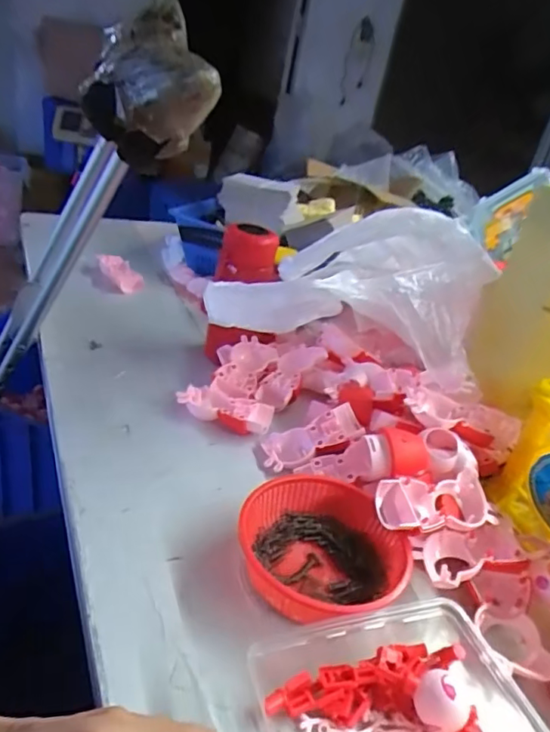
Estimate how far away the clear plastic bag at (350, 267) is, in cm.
60.3
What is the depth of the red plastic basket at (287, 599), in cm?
44.9
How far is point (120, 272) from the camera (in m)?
0.884
